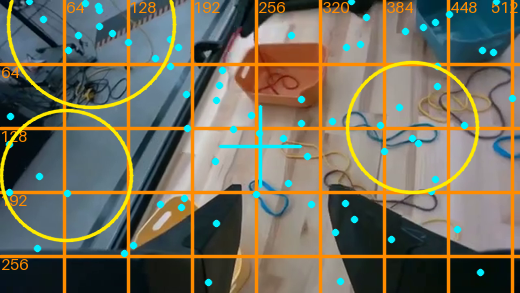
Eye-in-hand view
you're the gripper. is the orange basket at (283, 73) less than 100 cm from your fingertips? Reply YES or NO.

YES.

